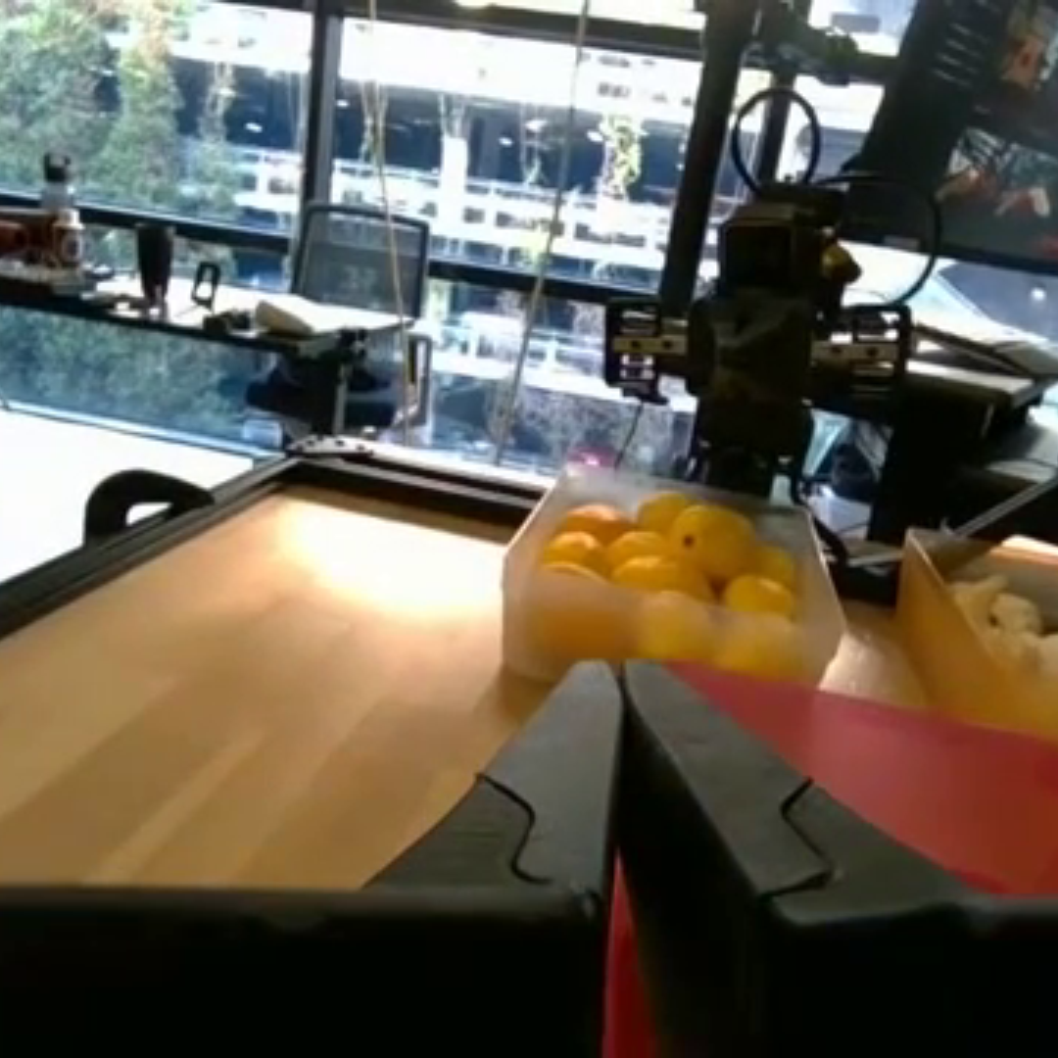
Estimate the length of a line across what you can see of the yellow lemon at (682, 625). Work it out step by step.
Physical span ≈ 4.0 cm
Edges: (636, 625), (712, 625)
Apparent span = 712 − 636 = 76 px
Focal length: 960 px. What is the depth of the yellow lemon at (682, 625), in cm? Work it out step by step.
Depth = focal length × physical span / apparent span = 960 × 4.0 / 76 = 50.5 cm
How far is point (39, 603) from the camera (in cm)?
52.0
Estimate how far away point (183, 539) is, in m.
0.650
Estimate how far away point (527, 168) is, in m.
3.319
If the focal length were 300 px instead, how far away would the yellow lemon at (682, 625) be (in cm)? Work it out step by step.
Depth = focal length × physical span / apparent span = 300 × 4.0 / 76 = 15.8 cm
